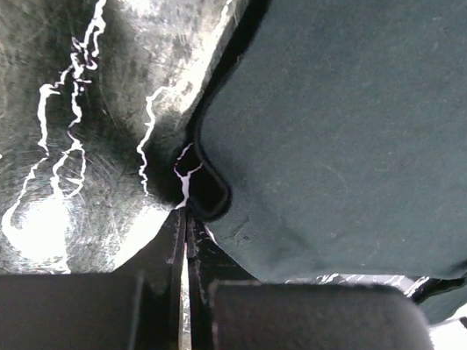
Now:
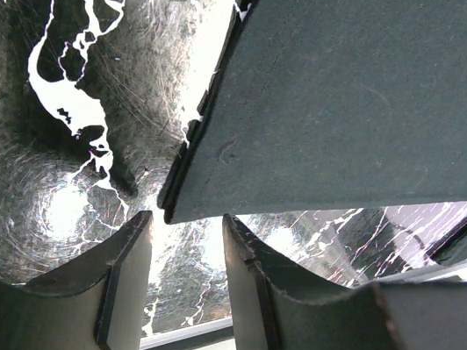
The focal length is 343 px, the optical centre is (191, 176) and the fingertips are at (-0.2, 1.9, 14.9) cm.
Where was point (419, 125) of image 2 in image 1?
[372, 203]
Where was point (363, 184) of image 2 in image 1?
[318, 252]
